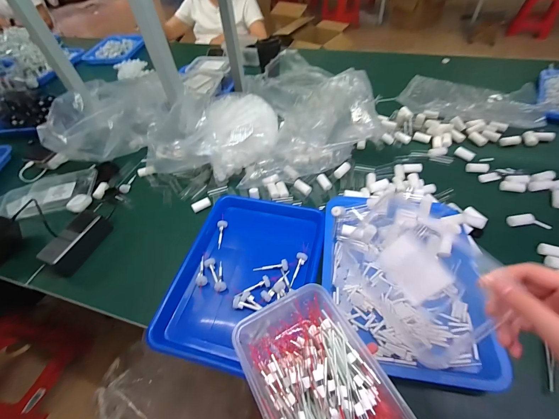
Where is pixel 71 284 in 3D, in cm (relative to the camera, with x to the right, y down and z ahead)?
(-43.7, 15.8, 56.3)

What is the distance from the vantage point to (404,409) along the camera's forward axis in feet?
0.795

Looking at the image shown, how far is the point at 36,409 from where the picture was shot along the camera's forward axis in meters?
0.956

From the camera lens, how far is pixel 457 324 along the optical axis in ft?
1.408

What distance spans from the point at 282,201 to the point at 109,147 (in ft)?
1.620

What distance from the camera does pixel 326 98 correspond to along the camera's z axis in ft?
2.378

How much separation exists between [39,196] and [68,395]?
86.3 cm

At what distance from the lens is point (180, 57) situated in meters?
1.793

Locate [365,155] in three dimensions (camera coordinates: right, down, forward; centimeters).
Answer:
(23.8, -15.0, 74.0)

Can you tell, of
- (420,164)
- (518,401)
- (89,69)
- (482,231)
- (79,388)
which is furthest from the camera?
(89,69)

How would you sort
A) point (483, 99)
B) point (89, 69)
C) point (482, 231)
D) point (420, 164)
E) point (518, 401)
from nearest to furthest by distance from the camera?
point (518, 401) < point (482, 231) < point (420, 164) < point (483, 99) < point (89, 69)

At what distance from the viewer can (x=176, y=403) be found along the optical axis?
2.817 ft

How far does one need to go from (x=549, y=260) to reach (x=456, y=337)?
0.254m

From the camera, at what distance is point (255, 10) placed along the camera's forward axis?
153.2cm

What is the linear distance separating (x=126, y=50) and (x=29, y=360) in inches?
57.28

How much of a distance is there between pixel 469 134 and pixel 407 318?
22.58 inches

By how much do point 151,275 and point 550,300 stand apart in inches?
29.31

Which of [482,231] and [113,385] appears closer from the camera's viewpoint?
[482,231]

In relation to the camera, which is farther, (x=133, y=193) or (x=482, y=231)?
(x=133, y=193)

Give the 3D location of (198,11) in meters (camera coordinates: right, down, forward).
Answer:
(-0.470, -1.153, 1.562)

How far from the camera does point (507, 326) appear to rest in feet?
0.794

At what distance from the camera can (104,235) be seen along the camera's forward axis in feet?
1.969

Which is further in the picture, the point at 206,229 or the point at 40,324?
the point at 40,324
